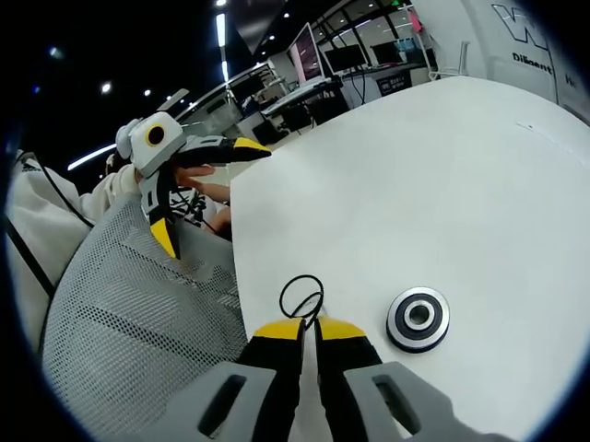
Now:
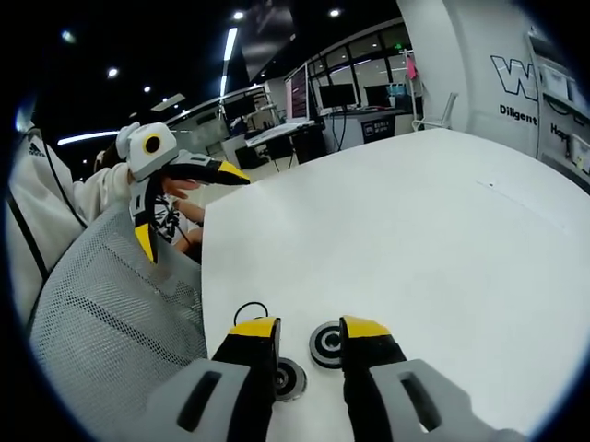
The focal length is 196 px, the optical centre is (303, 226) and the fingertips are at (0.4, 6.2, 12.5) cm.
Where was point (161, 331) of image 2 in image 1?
[193, 327]
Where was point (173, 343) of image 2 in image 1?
[208, 337]
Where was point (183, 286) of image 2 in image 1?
[220, 271]
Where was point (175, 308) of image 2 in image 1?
[211, 297]
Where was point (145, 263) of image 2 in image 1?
[168, 257]
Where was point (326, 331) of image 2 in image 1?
[411, 302]
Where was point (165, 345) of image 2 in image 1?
[199, 344]
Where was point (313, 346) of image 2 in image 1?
[393, 323]
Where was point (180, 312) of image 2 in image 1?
[216, 300]
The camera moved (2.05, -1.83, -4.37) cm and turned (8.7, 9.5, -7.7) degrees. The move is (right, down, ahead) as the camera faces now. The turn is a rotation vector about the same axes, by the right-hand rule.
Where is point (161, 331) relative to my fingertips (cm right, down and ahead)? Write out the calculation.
Same point in image 1: (193, 327)
Lens distortion: too large to triangulate
Estimated depth ≈ 16.6 cm
Right of the camera ≈ -17.2 cm
Down from the camera ≈ 12.7 cm
Offset = (right, down, depth) - fingertips = (-17.2, 12.7, 16.6) - (0.4, 6.2, 12.5) = (-17.6, 6.5, 4.1) cm
If I closed now, would that point be between the fingertips? no
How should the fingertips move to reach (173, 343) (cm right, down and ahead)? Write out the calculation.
Same point in image 1: (208, 337)
Lens distortion: too large to triangulate
Estimated depth ≈ 17.1 cm
Right of the camera ≈ -16.1 cm
Down from the camera ≈ 14.4 cm
Offset = (right, down, depth) - fingertips = (-16.1, 14.4, 17.1) - (0.4, 6.2, 12.5) = (-16.5, 8.2, 4.6) cm
If I closed now, would that point be between the fingertips? no
